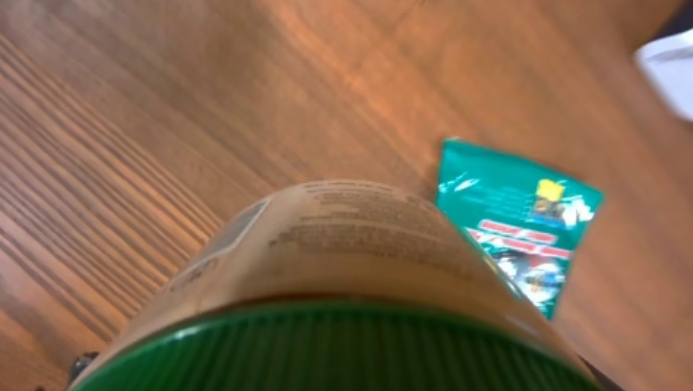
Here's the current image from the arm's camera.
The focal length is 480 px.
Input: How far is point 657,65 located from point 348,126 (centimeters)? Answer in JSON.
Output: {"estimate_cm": 24.8}
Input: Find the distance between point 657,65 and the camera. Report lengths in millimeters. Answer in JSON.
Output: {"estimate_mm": 365}
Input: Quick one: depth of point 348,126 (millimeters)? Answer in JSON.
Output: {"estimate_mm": 339}
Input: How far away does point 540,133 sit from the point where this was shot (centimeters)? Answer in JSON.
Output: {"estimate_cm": 37.3}
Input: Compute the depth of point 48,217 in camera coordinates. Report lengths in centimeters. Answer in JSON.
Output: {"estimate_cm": 30.5}
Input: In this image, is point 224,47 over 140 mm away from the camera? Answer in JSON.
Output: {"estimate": true}
